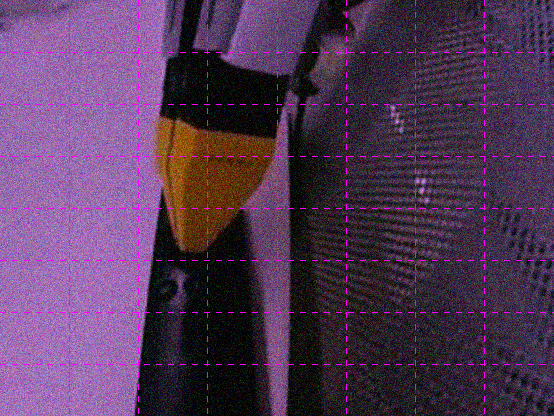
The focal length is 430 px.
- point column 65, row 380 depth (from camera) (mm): 127
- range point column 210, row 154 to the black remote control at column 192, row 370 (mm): 64
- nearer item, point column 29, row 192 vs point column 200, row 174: point column 200, row 174
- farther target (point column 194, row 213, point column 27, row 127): point column 27, row 127
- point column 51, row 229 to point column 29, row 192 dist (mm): 36
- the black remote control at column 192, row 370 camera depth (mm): 120
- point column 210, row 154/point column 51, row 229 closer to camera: point column 210, row 154
